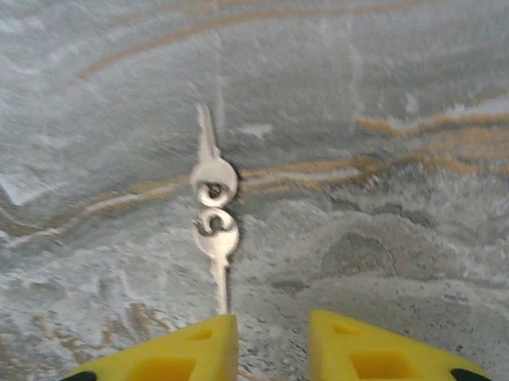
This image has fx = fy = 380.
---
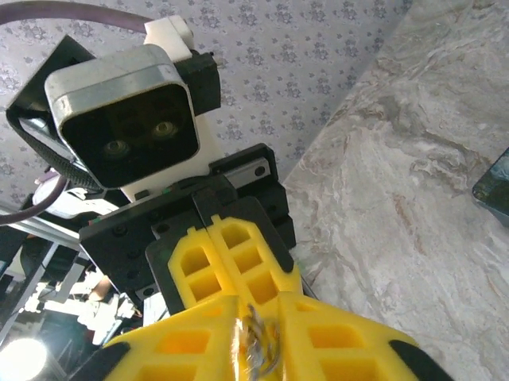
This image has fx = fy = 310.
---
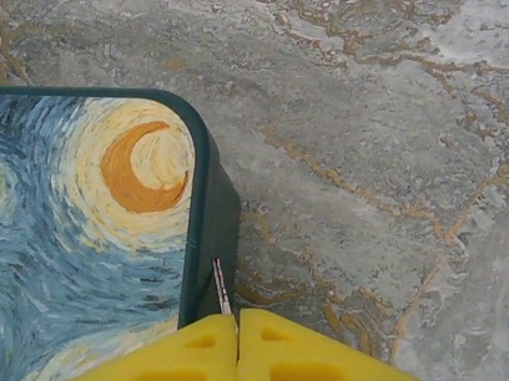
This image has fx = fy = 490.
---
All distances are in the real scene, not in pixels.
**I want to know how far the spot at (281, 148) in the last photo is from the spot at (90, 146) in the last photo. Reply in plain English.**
The direct distance between the spot at (281, 148) in the last photo and the spot at (90, 146) in the last photo works out to 89 mm.

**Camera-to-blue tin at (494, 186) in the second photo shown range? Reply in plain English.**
The estimated depth of the blue tin at (494, 186) in the second photo shown from the camera is 319 mm.

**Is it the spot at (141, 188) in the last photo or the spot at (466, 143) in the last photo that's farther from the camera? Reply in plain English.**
Of the spot at (141, 188) in the last photo and the spot at (466, 143) in the last photo, the one sitting further away is the spot at (466, 143) in the last photo.

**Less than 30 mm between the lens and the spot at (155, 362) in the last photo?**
No.

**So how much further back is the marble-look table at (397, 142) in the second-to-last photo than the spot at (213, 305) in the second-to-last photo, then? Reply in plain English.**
The range offset of the marble-look table at (397, 142) in the second-to-last photo beyond the spot at (213, 305) in the second-to-last photo is 474 mm.

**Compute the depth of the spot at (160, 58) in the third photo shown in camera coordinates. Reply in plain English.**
The picture puts the spot at (160, 58) in the third photo shown at a depth of 190 mm.

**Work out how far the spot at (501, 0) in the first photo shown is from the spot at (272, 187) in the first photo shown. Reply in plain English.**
The distance separating the spot at (501, 0) in the first photo shown and the spot at (272, 187) in the first photo shown is roughly 74 mm.

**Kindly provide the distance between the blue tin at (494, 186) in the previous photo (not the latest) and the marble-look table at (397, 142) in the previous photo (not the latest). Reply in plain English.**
The estimated distance from the marble-look table at (397, 142) in the previous photo (not the latest) to the blue tin at (494, 186) in the previous photo (not the latest) is 252 mm.

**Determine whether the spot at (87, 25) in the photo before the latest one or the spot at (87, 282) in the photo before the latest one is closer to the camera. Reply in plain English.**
Of the two, the spot at (87, 25) in the photo before the latest one and the spot at (87, 282) in the photo before the latest one, the one nearest the camera is the spot at (87, 25) in the photo before the latest one.

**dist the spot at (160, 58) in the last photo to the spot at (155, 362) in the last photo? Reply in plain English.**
Measured point to point, the spot at (160, 58) in the last photo and the spot at (155, 362) in the last photo are 142 mm apart.

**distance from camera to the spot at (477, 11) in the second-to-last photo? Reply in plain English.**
As far as I can tell, the spot at (477, 11) in the second-to-last photo is 555 mm from the camera.

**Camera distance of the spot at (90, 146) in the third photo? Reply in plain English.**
The range from the camera to the spot at (90, 146) in the third photo is 101 mm.

